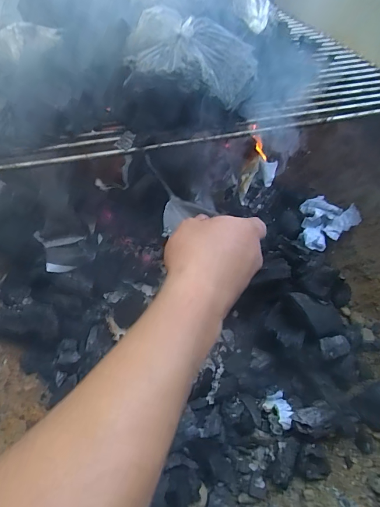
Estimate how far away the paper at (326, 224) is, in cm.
48.2
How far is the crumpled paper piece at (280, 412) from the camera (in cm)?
37.5
